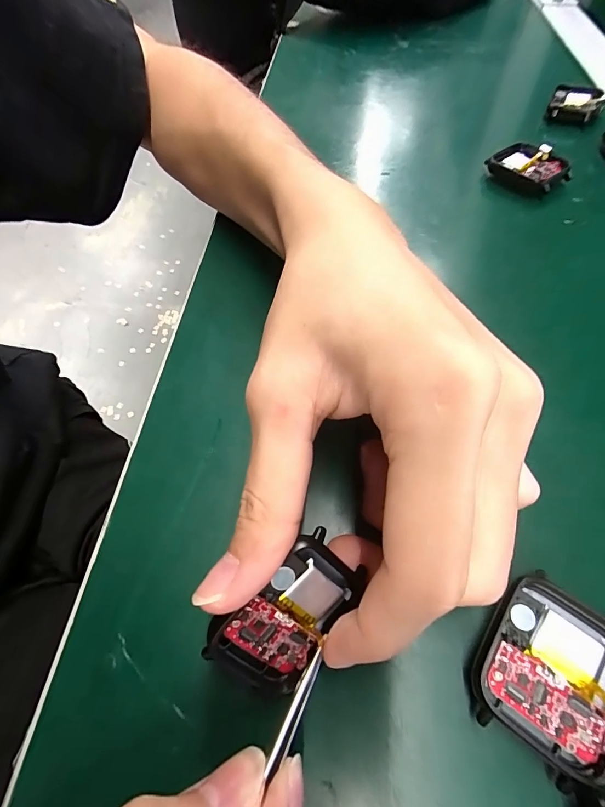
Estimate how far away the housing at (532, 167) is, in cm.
24.6
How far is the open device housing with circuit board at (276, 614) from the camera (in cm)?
11.5
